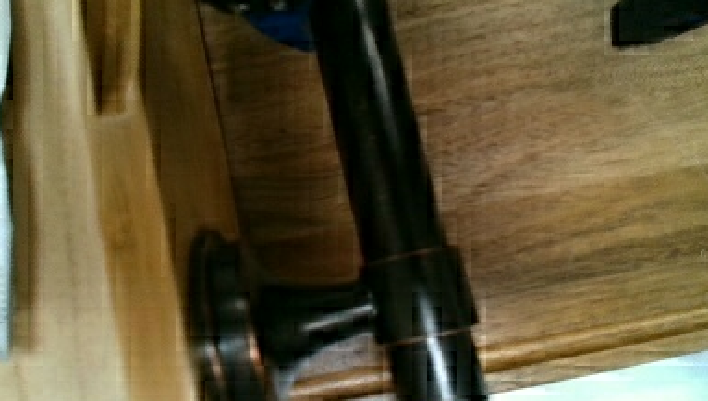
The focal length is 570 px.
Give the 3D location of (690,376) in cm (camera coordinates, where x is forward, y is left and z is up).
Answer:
(21.3, -12.5, -6.5)

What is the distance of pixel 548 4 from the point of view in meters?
0.222

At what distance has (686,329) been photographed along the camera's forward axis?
20.4 cm

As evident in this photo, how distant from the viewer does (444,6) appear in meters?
0.222

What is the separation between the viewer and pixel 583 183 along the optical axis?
211 mm

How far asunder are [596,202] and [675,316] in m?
0.049

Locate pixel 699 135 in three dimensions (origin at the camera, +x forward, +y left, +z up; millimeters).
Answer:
(214, -130, 24)

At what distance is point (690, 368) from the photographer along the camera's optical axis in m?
0.213

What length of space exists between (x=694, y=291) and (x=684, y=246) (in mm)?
16

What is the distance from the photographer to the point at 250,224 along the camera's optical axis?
208 mm

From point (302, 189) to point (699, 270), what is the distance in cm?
14.7

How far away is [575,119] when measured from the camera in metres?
0.215

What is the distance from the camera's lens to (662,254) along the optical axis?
0.207m

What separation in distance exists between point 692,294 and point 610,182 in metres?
0.049

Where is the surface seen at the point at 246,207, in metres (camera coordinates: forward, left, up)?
(0.209, 0.039, -0.003)

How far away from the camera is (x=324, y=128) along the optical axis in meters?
0.214

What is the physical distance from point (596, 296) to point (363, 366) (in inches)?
3.42

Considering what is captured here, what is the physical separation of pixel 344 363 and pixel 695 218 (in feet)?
0.454
